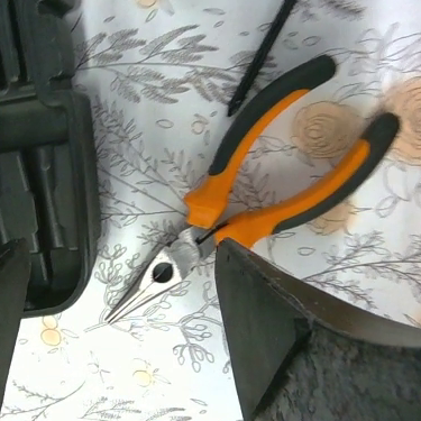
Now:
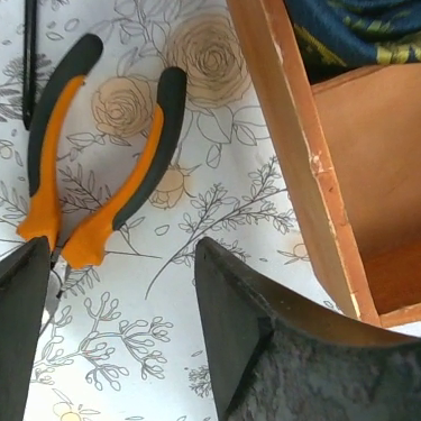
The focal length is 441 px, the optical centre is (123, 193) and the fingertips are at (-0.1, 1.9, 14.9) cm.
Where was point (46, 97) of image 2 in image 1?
[264, 96]
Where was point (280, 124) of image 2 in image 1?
out of view
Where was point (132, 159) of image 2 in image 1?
[308, 178]
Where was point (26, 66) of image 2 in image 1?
[254, 61]
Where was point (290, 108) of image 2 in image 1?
out of view
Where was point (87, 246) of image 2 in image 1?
[242, 238]
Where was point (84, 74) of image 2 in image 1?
[309, 90]
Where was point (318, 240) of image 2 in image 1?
out of view
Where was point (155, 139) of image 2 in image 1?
[349, 172]
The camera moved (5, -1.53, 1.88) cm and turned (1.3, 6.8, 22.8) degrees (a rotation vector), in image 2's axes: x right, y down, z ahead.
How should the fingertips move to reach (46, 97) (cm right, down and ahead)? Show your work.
Same point in image 1: (264, 96)
Lens distortion: small
Without the rotation = (264, 96) rotated by (-1.3, -6.8, -22.8) degrees = (164, 73)
Parallax in x = 164 - 46 = 118 px
Pixels from centre = 164 - 123 = 41 px
Depth = (focal length · move right - pixels from centre · move ahead) / parallax = (441 · 5 - 41 · 1.88) / 118 = (2205 - 77.08) / 118 = 2127.92 / 118 = 18.0 cm
Right of the camera = (x - centre x) · depth / focal length = (46 - 123) · 18.0 / 441 = -3.1 cm
Down from the camera = (y - centre y) · depth / focal length = (97 - 193) · 18.0 / 441 = -3.9 cm
From the fingertips = (right, down, depth) - fingertips = (-3.1, -3.9, 18.0) - (-0.1, 1.9, 14.9) = (-3.0, -5.8, 3.1) cm
Between the fingers? no
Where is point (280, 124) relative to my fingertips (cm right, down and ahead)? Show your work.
Same point in image 1: out of view, so can't triangulate
Estimated depth ≈ 16.3 cm
Right of the camera = (x - centre x) · depth / focal length = (280 - 123) · 16.3 / 441 = 5.8 cm
Down from the camera = (y - centre y) · depth / focal length = (124 - 193) · 16.3 / 441 = -2.6 cm
From the fingertips = (right, down, depth) - fingertips = (5.8, -2.6, 16.3) - (-0.1, 1.9, 14.9) = (5.9, -4.5, 1.4) cm
Between the fingers? no
